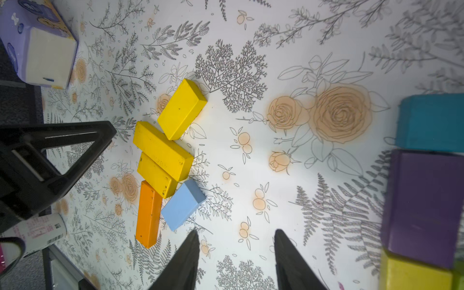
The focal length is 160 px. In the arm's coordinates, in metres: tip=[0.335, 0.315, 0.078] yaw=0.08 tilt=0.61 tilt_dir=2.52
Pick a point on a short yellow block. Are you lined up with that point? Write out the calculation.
Short yellow block: pixel (187, 102)
Spot straight below the gripper: (267, 198)
Offset right in the picture ~ -0.080 m
Offset up in the picture ~ 0.087 m
Picture right, in the arm's axes = (cos(yaw), sin(yaw)) = (cos(0.08), sin(0.08)) = (0.997, 0.080)
Picture up, in the arm's axes = (-sin(yaw), cos(yaw)) = (-0.080, 0.997)
Move = offset right * picture right + offset up * picture up = -0.080 * (0.997, 0.080) + 0.087 * (-0.080, 0.997) = (-0.087, 0.080) m
Target = tip + move = (0.335, 0.315) + (-0.087, 0.080) = (0.248, 0.395) m
Length of the move = sqrt((-0.087)**2 + 0.080**2) = 0.118 m
Lined up (within 0.02 m)? 0.118 >= 0.02, so no
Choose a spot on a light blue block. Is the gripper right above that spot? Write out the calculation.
Light blue block: pixel (187, 198)
Spot straight below the gripper: (267, 198)
Offset right in the picture ~ -0.086 m
Offset up in the picture ~ -0.011 m
Picture right, in the arm's axes = (cos(yaw), sin(yaw)) = (cos(0.08), sin(0.08)) = (0.997, 0.080)
Picture up, in the arm's axes = (-sin(yaw), cos(yaw)) = (-0.080, 0.997)
Move = offset right * picture right + offset up * picture up = -0.086 * (0.997, 0.080) + (-0.011) * (-0.080, 0.997) = (-0.085, -0.018) m
Target = tip + move = (0.335, 0.315) + (-0.085, -0.018) = (0.250, 0.297) m
Length of the move = sqrt((-0.085)**2 + (-0.018)**2) = 0.087 m
Lined up (within 0.02 m)? 0.087 >= 0.02, so no
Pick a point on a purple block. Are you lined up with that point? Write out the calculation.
Purple block: pixel (424, 200)
Spot straight below the gripper: (267, 198)
Offset right in the picture ~ 0.097 m
Offset up in the picture ~ 0.021 m
Picture right, in the arm's axes = (cos(yaw), sin(yaw)) = (cos(0.08), sin(0.08)) = (0.997, 0.080)
Picture up, in the arm's axes = (-sin(yaw), cos(yaw)) = (-0.080, 0.997)
Move = offset right * picture right + offset up * picture up = 0.097 * (0.997, 0.080) + 0.021 * (-0.080, 0.997) = (0.095, 0.029) m
Target = tip + move = (0.335, 0.315) + (0.095, 0.029) = (0.430, 0.344) m
Length of the move = sqrt(0.095**2 + 0.029**2) = 0.099 m
Lined up (within 0.02 m)? 0.099 >= 0.02, so no
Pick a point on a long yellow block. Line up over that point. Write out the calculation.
Long yellow block: pixel (162, 149)
Spot straight below the gripper: (267, 198)
Offset right in the picture ~ -0.122 m
Offset up in the picture ~ 0.038 m
Picture right, in the arm's axes = (cos(yaw), sin(yaw)) = (cos(0.08), sin(0.08)) = (0.997, 0.080)
Picture up, in the arm's axes = (-sin(yaw), cos(yaw)) = (-0.080, 0.997)
Move = offset right * picture right + offset up * picture up = -0.122 * (0.997, 0.080) + 0.038 * (-0.080, 0.997) = (-0.125, 0.028) m
Target = tip + move = (0.335, 0.315) + (-0.125, 0.028) = (0.210, 0.343) m
Length of the move = sqrt((-0.125)**2 + 0.028**2) = 0.128 m
Lined up before the move (within 0.02 m)? 0.128 >= 0.02, so no
